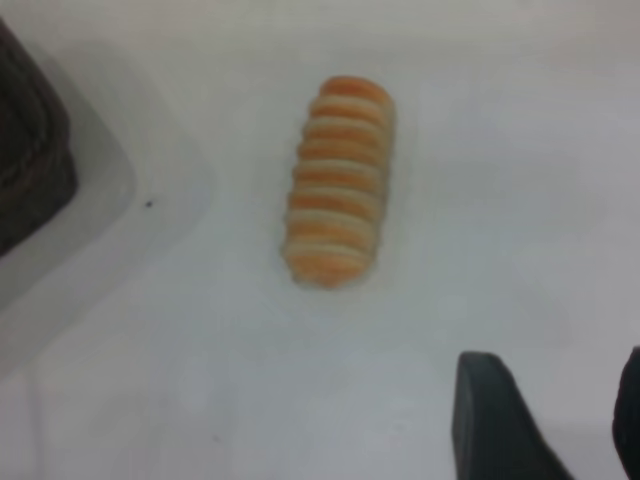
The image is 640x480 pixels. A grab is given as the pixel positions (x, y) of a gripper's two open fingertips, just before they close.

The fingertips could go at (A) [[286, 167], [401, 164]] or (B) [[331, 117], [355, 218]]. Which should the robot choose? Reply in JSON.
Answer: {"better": "A", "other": "too_narrow"}

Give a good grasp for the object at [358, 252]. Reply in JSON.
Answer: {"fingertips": [[281, 179], [403, 192]]}

